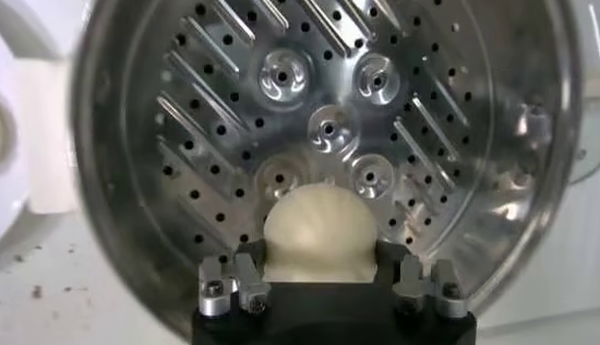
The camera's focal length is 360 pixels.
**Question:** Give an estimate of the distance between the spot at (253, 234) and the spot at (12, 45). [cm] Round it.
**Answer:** Straight line: 29 centimeters.

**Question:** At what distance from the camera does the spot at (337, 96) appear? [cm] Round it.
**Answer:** Roughly 26 centimeters.

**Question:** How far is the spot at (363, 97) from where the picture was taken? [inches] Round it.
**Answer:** Around 10 inches.

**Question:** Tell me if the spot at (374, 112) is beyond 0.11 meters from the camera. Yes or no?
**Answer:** Yes

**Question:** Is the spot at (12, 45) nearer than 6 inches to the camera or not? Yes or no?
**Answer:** No

